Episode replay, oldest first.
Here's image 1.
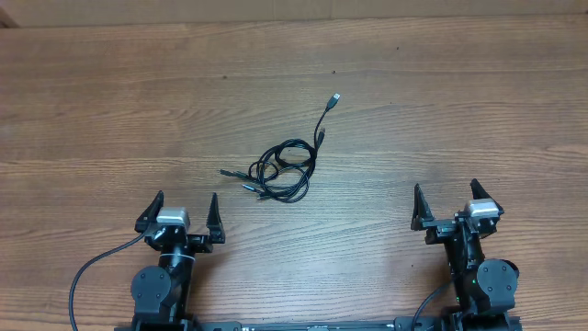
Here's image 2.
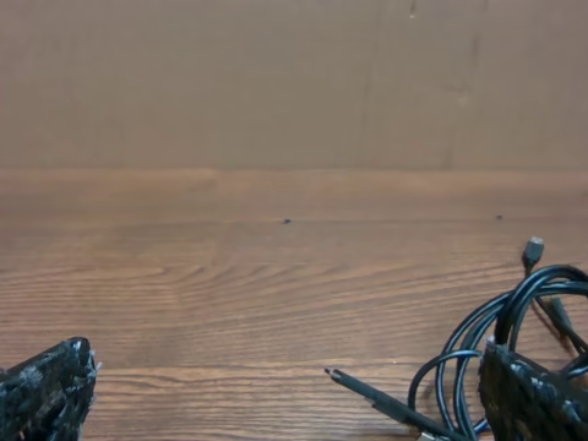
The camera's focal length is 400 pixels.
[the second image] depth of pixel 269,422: 0.260 m
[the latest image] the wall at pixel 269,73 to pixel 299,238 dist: 0.254 m
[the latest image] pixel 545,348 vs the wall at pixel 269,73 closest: pixel 545,348
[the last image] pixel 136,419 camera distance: 0.258 m
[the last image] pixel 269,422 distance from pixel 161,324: 0.127 m
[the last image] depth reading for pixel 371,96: 0.585 m
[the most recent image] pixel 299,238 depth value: 0.450 m
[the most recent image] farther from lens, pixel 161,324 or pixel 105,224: pixel 105,224
